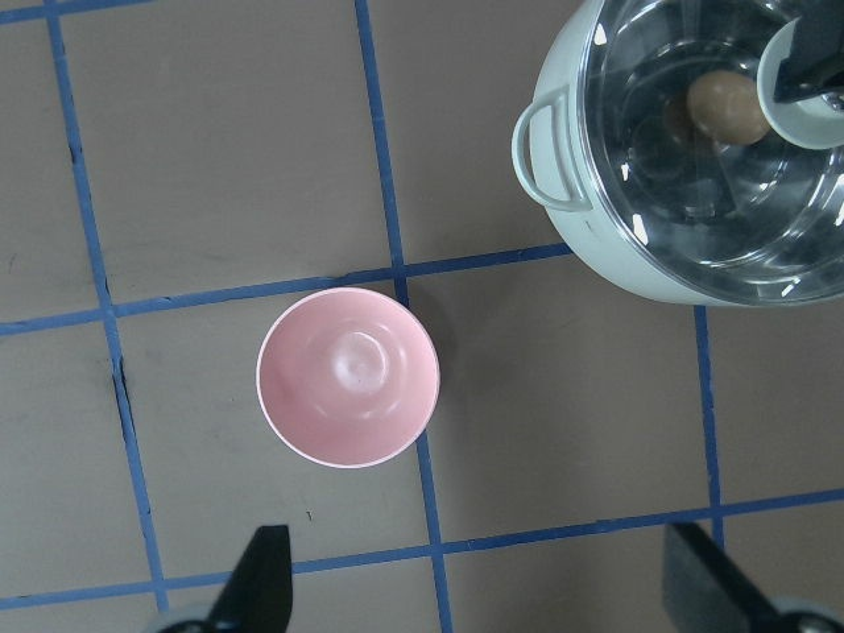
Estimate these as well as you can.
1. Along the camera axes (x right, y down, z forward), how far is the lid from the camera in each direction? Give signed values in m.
(0.218, -0.075, 0.434)
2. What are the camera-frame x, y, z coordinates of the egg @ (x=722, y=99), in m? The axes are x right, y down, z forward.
(0.199, -0.146, 0.412)
